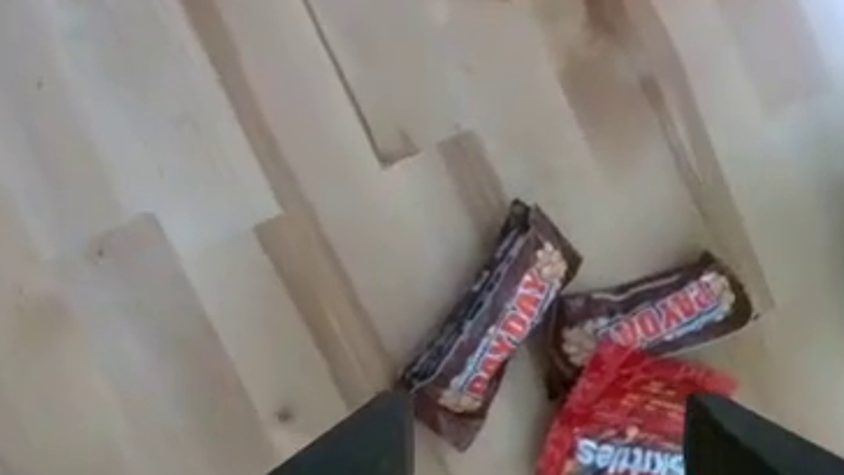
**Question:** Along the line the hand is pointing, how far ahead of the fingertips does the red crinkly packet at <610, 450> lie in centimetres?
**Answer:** Approximately 18.7 centimeters.

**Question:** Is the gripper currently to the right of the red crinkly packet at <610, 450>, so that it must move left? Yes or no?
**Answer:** no

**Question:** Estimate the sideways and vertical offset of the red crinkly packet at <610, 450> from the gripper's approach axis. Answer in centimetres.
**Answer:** Right: 3.8 centimeters / down: 11.6 centimeters.

